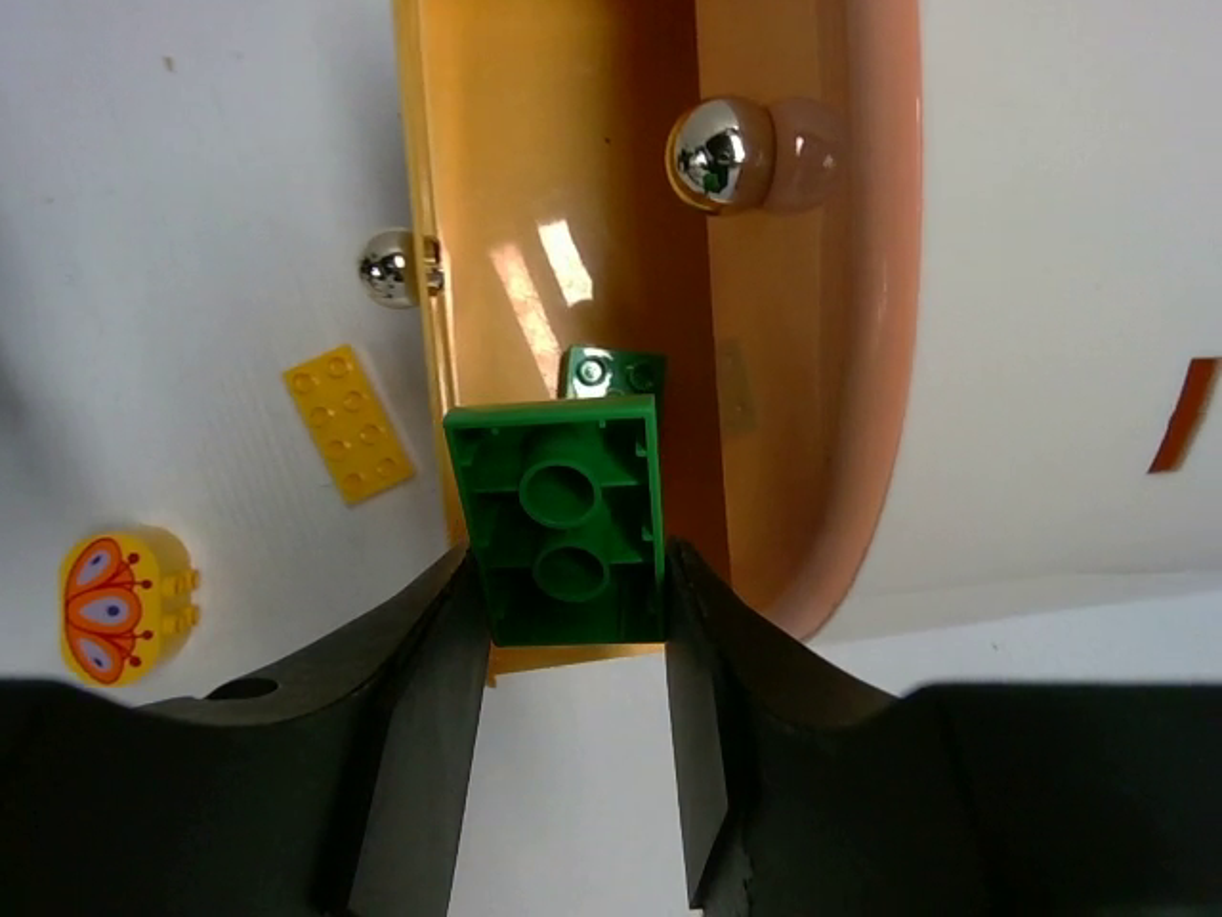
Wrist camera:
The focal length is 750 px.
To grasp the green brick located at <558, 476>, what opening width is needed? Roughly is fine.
32mm

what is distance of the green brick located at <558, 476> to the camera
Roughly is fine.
129mm

